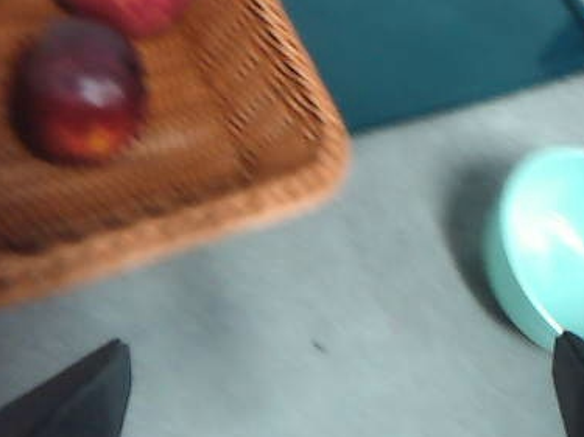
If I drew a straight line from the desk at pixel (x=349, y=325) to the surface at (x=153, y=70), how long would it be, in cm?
17.2
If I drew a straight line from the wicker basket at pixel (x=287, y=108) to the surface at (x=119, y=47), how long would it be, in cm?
8.5
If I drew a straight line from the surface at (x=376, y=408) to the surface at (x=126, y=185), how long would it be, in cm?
16.7
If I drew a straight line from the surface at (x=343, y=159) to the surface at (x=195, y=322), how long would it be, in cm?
10.7
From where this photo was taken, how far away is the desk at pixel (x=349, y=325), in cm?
37.2
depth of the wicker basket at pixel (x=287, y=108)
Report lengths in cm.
35.4
